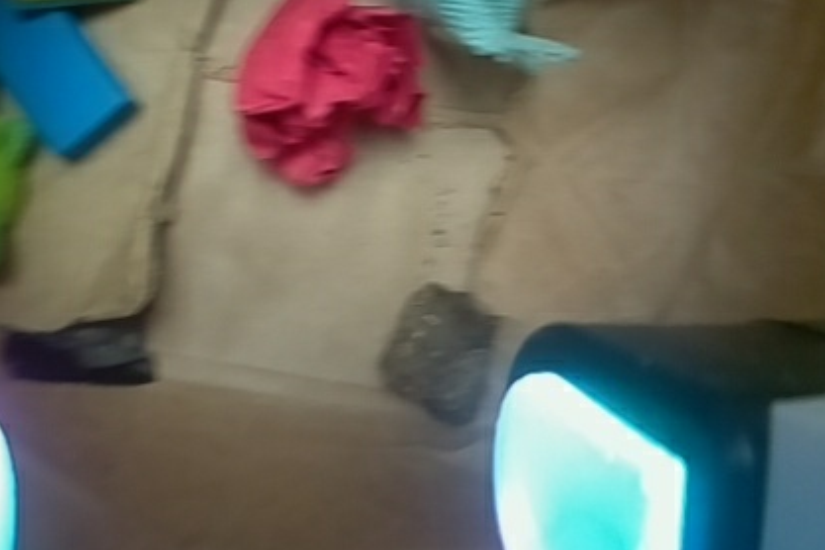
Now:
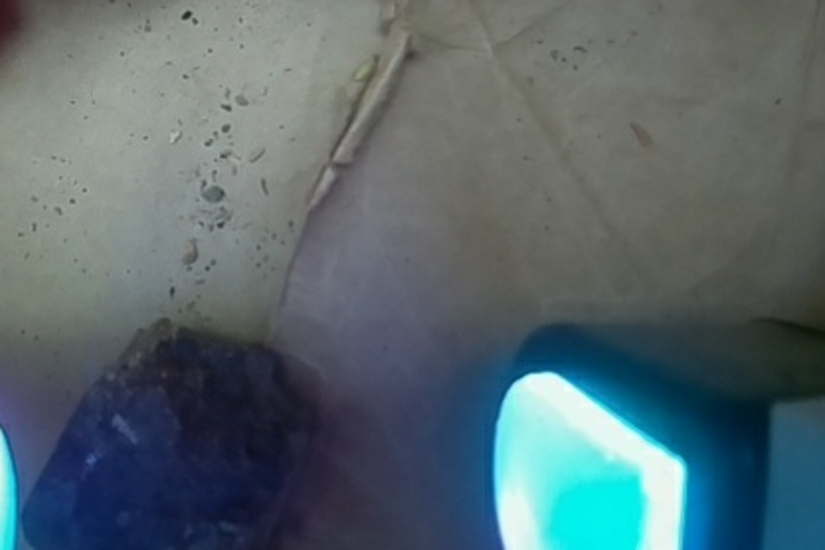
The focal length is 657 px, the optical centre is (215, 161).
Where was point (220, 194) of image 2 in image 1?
[441, 232]
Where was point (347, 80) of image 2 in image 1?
[493, 179]
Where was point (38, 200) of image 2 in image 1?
[359, 238]
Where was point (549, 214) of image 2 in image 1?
[583, 231]
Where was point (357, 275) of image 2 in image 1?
[505, 262]
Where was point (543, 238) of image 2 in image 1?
[582, 241]
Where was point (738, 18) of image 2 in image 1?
[652, 146]
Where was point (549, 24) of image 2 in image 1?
[574, 153]
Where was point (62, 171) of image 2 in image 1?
[370, 224]
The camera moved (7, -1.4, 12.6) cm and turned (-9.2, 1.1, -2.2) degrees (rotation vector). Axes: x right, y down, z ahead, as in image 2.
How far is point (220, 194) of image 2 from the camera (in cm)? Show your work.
Same point in image 1: (441, 232)
Lens distortion: small
With the camera's turn undone = (441, 232) rotated by (9.2, -1.1, 2.2) degrees = (425, 134)
Shift in x = 425 - 220 = 205 px
Pixels from centre = 425 - 215 = 210 px
Depth = (focal length · move right - pixels from centre · move ahead) / shift = (657 · 7 - 210 · 12.6) / 205 = (4599 - 2646) / 205 = 1953 / 205 = 9.5 cm
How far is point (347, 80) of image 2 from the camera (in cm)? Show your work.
Same point in image 1: (493, 179)
Lens distortion: small
With the camera's turn undone = (493, 179) rotated by (9.2, -1.1, 2.2) degrees = (481, 84)
Shift in x = 481 - 347 = 134 px
Pixels from centre = 481 - 215 = 266 px
Depth = (focal length · move right - pixels from centre · move ahead) / shift = (657 · 7 - 266 · 12.6) / 134 = (4599 - 3351.6) / 134 = 1247.4 / 134 = 9.3 cm
